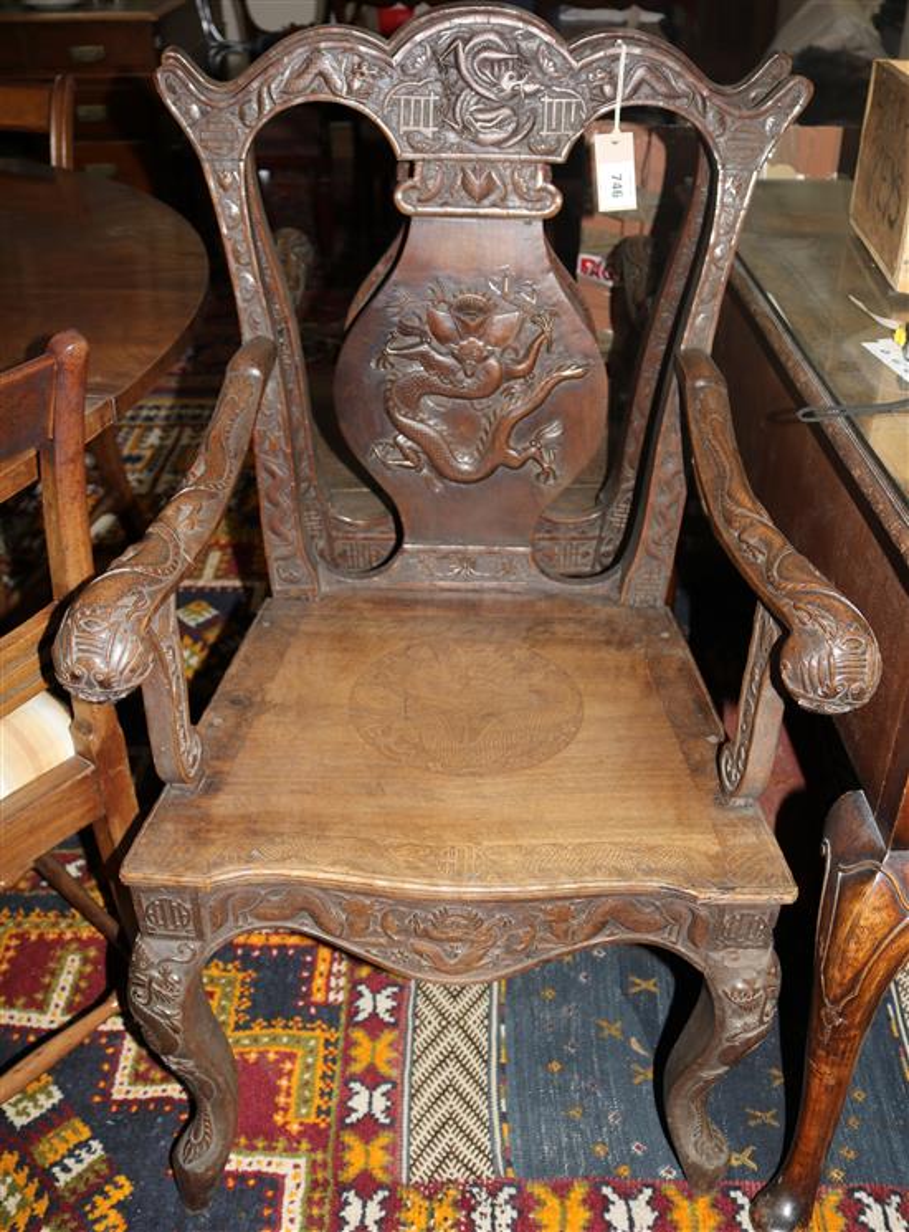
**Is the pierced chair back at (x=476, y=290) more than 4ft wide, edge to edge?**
No.

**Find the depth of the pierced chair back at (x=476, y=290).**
5.7ft.

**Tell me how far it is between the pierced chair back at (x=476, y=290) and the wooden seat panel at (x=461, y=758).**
1.5ft.

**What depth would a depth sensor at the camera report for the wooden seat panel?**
5.4ft.

